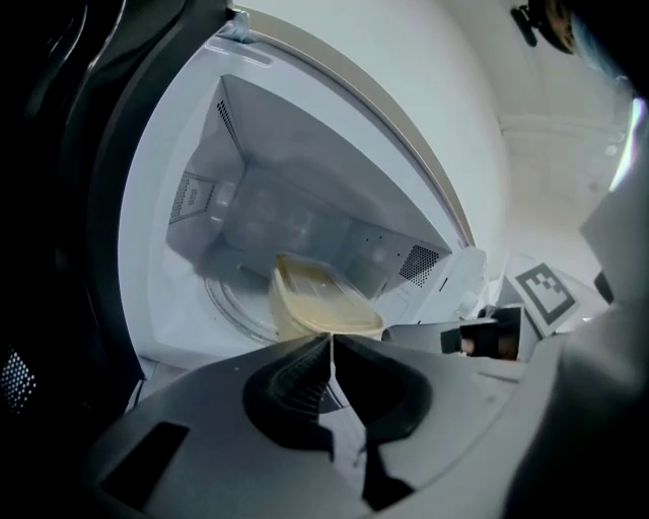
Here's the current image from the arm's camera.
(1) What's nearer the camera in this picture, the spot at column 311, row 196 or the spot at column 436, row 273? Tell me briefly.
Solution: The spot at column 436, row 273 is closer to the camera.
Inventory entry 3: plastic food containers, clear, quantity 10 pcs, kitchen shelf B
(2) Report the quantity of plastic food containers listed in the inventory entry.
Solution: The entry lists 10 pcs of plastic food containers.
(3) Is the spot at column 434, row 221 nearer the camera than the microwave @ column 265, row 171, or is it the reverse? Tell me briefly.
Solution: The spot at column 434, row 221 is closest.
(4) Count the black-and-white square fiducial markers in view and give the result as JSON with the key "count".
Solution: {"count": 1}
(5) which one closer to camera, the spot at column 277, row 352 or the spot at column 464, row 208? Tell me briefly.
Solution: The spot at column 277, row 352 is nearer the lens.
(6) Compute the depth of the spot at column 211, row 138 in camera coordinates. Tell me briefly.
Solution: 8.0 centimetres or so.
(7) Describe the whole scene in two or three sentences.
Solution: A gripper with black fingers is in front of an open microwave with a pale interior. A translucent, yellowish plastic container sits at the front of the microwave, apparently right at the gripper's fingertips. A black-and-white square marker is visible off to the right, and the edges of the wide-angle view are dark.
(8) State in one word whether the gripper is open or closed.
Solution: Closed
